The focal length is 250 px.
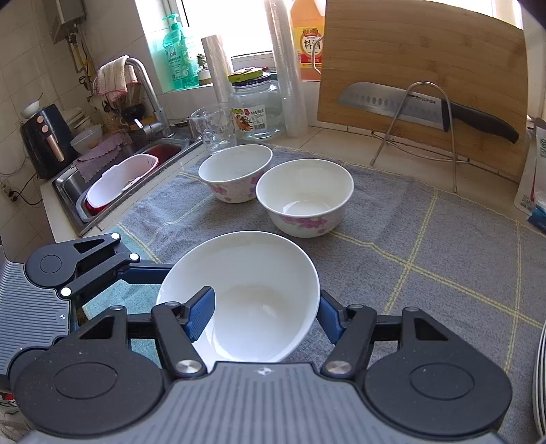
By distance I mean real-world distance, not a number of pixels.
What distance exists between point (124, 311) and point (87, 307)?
0.945 feet

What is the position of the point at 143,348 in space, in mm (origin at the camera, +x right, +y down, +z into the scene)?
(-129, 122, 232)

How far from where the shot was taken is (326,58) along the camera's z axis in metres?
0.357

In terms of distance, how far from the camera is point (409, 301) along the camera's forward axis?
215 mm

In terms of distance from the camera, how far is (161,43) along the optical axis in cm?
65.8

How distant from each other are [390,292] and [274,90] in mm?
448

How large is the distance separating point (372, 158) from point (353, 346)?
408 millimetres

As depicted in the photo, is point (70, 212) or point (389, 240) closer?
point (389, 240)

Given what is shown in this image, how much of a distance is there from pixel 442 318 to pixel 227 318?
20.1 cm

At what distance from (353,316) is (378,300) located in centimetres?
15.6

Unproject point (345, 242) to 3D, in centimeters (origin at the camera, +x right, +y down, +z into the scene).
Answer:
(9.4, 0.9, 28.5)

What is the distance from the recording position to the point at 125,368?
0.049 metres

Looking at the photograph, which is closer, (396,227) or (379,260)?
(379,260)

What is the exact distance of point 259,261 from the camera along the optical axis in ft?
0.554

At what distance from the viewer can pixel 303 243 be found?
0.968 ft

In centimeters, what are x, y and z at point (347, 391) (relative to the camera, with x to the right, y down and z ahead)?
(1.9, 3.6, 4.8)

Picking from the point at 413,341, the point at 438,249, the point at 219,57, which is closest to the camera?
the point at 413,341

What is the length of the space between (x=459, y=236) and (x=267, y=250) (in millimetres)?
258

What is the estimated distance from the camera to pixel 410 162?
377mm

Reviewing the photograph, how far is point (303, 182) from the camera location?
331mm

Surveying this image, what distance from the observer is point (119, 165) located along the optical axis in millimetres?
643

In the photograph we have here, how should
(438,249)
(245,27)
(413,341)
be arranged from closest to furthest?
(413,341) → (438,249) → (245,27)

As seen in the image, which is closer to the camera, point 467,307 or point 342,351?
point 342,351
